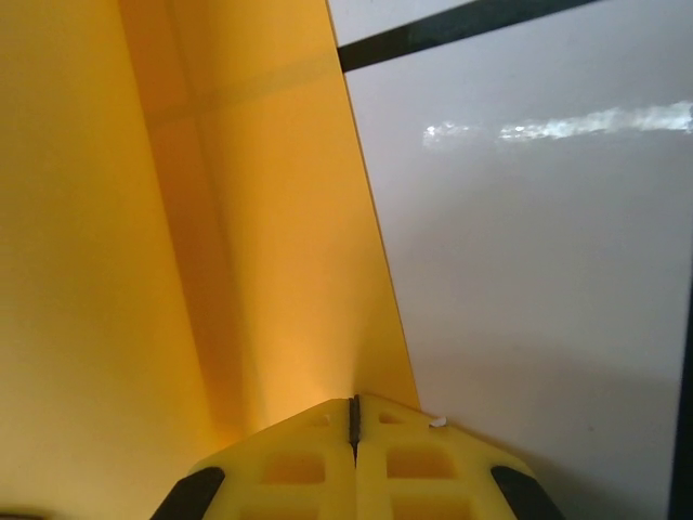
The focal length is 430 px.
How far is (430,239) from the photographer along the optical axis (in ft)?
0.222

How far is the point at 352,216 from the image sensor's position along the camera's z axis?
0.076m

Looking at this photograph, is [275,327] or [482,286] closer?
[482,286]

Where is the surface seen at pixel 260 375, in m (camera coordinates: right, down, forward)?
(-0.023, 0.030, 0.115)

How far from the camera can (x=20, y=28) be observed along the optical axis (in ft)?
0.252

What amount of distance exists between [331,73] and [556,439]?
6.7 centimetres

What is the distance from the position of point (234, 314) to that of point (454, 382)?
0.062 meters

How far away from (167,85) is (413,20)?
2.57 inches

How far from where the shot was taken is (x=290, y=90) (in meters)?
0.075

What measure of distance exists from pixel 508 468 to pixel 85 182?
9.2 centimetres

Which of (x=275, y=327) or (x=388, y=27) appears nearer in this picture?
(x=388, y=27)

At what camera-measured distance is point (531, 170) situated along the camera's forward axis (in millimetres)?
54

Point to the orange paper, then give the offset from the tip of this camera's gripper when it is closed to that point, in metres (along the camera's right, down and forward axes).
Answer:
(218, 217), offset (-0.033, -0.046, 0.009)

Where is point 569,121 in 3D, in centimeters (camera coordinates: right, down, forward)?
(2.6, -1.6, 4.9)

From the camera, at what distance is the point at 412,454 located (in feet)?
0.231

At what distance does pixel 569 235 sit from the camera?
0.174ft

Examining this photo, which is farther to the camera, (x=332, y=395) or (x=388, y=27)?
(x=332, y=395)

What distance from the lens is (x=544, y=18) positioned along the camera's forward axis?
0.156 ft
